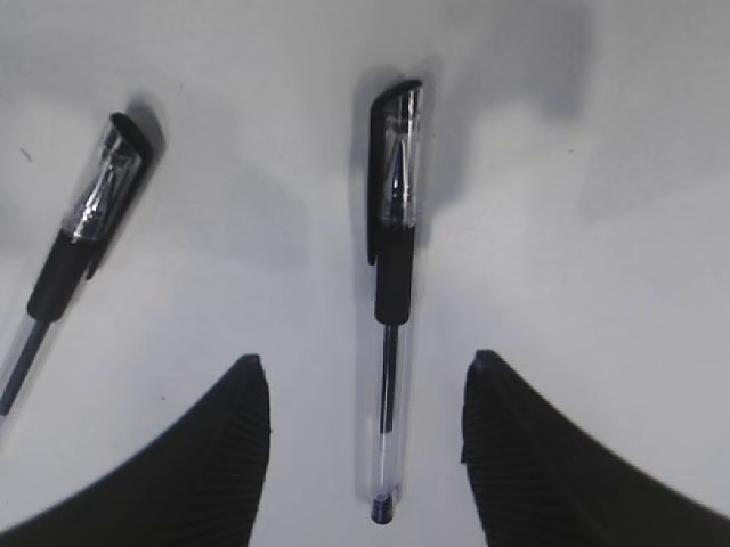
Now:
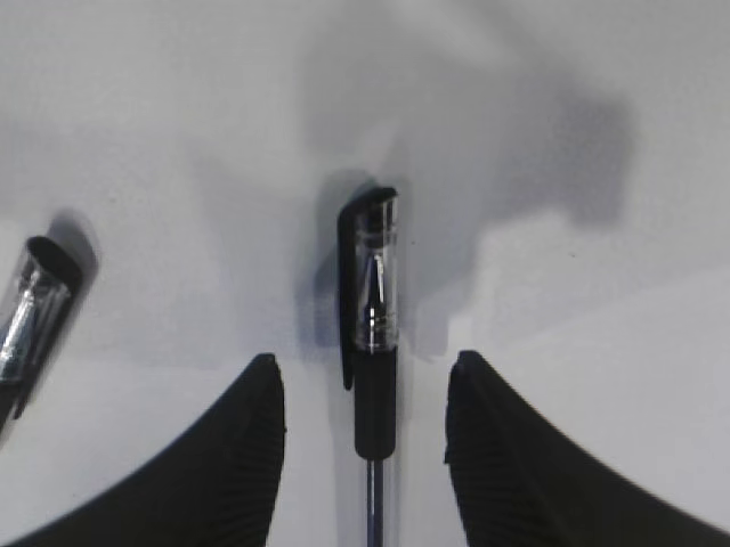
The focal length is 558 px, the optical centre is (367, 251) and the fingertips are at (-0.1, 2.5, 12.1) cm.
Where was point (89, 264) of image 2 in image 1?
[159, 145]
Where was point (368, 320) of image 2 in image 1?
[392, 198]
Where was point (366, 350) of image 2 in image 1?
[390, 226]
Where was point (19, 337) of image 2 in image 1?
[100, 199]
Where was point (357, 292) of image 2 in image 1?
[384, 173]
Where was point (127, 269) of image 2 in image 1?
[190, 149]
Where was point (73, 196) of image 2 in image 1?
[148, 79]
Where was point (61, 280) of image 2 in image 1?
[136, 152]
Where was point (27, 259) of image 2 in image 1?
[110, 128]
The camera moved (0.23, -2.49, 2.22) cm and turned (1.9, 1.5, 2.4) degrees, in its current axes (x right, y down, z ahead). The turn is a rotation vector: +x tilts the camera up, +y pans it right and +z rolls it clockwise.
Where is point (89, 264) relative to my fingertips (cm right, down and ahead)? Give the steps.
Same point in image 1: (159, 145)
Lens distortion: small
With the camera's turn undone = (159, 145) rotated by (-1.9, -1.5, -2.4) degrees = (139, 172)
Parallax in y = 172 - 264 = -92 px
Pixels from centre = 172 - 251 = -79 px
Depth = (focal length * move down - pixels from centre * move ahead) / parallax = (558 * (-2.49) - (-79) * 2.22) / (-92) = (-1389.42 - (-175.38)) / (-92) = -1214.04 / (-92) = 13.2 cm
Right of the camera = (x - centre x) * depth / focal length = (89 - 367) * 13.2 / 558 = -6.6 cm
Down from the camera = (y - centre y) * depth / focal length = (264 - 251) * 13.2 / 558 = 0.3 cm
From the fingertips = (right, down, depth) - fingertips = (-6.6, 0.3, 13.2) - (-0.1, 2.5, 12.1) = (-6.5, -2.2, 1.1) cm
Would closing now pinch that exact spot? no
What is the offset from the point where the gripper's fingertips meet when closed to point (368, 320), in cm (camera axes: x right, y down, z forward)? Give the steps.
Same point in image 1: (392, 198)
Lens distortion: small
With the camera's turn undone = (392, 198) rotated by (-1.9, -1.5, -2.4) degrees = (375, 216)
Parallax in y = 216 - 320 = -104 px
Pixels from centre = 216 - 251 = -35 px
Depth = (focal length * move down - pixels from centre * move ahead) / parallax = (558 * (-2.49) - (-35) * 2.22) / (-104) = (-1389.42 - (-77.7)) / (-104) = -1311.72 / (-104) = 12.6 cm
Right of the camera = (x - centre x) * depth / focal length = (368 - 367) * 12.6 / 558 = 0.0 cm
Down from the camera = (y - centre y) * depth / focal length = (320 - 251) * 12.6 / 558 = 1.6 cm
From the fingertips = (right, down, depth) - fingertips = (0.0, 1.6, 12.6) - (-0.1, 2.5, 12.1) = (0.1, -0.9, 0.5) cm
Would closing now pinch that exact spot? maybe
